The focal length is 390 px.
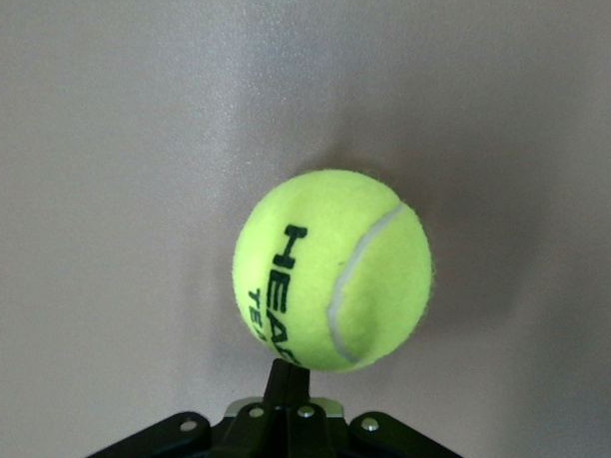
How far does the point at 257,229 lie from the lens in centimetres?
11.8

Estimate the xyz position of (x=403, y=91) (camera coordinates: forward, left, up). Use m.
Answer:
(0.137, -0.035, 0.049)

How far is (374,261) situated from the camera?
11.0 cm

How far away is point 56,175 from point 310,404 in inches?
5.08

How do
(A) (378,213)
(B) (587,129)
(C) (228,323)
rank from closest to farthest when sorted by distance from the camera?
1. (A) (378,213)
2. (B) (587,129)
3. (C) (228,323)

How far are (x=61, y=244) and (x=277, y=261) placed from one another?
0.341 ft

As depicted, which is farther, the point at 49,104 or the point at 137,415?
the point at 137,415

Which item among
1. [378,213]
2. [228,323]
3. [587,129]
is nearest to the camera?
[378,213]

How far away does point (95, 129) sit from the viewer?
5.78 inches

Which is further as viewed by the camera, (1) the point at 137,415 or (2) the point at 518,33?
(1) the point at 137,415

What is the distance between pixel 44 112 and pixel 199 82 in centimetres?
6.0

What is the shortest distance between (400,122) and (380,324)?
73mm

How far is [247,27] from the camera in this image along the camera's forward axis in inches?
5.29

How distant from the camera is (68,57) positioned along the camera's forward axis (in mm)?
140

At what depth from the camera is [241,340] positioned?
169 millimetres

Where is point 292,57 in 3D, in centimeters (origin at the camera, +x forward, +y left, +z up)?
(13.6, 0.5, 6.0)

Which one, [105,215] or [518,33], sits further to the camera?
[105,215]

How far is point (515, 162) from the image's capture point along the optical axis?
0.461ft

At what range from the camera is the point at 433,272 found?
155 millimetres

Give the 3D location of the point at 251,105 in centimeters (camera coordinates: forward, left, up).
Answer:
(14.1, 2.0, 4.5)

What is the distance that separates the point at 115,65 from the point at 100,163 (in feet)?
0.12

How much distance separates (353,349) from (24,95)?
14.9cm

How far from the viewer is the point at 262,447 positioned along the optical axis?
0.324 ft
